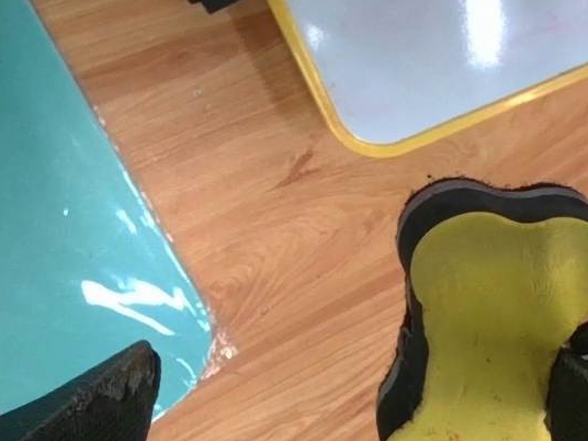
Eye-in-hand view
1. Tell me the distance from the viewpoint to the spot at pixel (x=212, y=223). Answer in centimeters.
About 31.3 cm
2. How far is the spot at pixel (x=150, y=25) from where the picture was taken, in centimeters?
About 27.9 cm
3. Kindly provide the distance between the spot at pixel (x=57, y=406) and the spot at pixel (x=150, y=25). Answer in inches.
About 7.9 in
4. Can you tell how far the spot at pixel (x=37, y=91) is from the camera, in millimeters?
About 262 mm
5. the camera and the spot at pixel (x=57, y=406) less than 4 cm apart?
No
